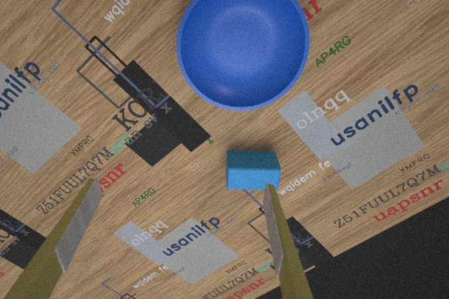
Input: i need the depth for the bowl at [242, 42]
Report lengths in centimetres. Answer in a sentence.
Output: The camera sees the bowl at [242, 42] at a depth of 21.0 centimeters.
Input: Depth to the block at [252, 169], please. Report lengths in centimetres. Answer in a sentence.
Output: From the look of it, the block at [252, 169] is 23.0 centimeters from the camera.
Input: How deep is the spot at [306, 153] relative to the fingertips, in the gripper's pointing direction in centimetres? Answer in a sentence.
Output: To be level with the spot at [306, 153], the gripper must still advance 12.1 centimeters.
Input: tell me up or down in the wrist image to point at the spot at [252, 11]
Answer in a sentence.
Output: Aiming the end effector at the spot at [252, 11] requires, in the camera image, a move up.
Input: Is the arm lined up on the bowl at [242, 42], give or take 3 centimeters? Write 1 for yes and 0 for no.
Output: 0
